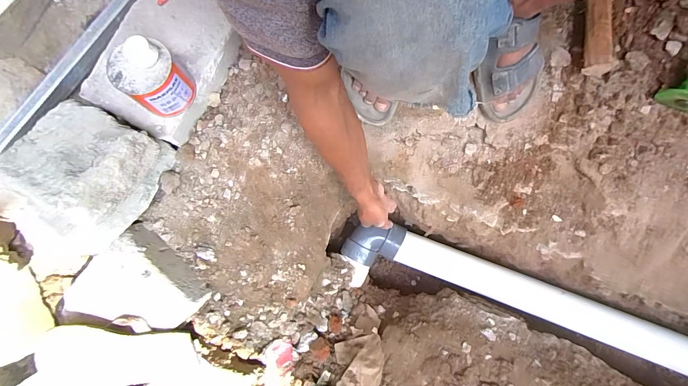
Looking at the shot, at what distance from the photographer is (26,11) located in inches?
24.90

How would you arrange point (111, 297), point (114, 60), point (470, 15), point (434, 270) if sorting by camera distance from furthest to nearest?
1. point (434, 270)
2. point (111, 297)
3. point (114, 60)
4. point (470, 15)

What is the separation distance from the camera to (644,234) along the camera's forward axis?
0.588 meters

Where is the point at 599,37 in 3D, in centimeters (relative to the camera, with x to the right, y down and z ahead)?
(41.8, -25.5, 52.8)

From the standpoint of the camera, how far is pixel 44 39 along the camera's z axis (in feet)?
2.148

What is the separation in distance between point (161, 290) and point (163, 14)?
0.517m

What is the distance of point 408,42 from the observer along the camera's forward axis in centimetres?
20.7

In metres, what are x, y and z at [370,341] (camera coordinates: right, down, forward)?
(0.054, 0.301, 0.671)

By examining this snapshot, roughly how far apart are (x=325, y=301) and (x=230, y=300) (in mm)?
195

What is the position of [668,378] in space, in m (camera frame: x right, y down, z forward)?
(0.688, 0.392, 0.696)

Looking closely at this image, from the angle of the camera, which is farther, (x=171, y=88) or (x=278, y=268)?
(x=278, y=268)

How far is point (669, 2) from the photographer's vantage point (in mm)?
527

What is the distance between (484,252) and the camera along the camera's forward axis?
806 mm

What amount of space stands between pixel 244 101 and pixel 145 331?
45.3 cm

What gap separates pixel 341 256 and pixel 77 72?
638 millimetres

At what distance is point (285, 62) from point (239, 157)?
32.4 cm

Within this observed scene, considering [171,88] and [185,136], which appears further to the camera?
[185,136]

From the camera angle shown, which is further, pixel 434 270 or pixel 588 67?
pixel 434 270

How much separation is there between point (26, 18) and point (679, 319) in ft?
4.707

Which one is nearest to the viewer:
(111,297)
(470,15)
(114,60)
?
(470,15)

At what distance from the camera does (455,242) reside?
2.550 feet

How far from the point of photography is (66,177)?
468 millimetres

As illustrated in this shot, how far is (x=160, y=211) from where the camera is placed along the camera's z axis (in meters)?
0.650
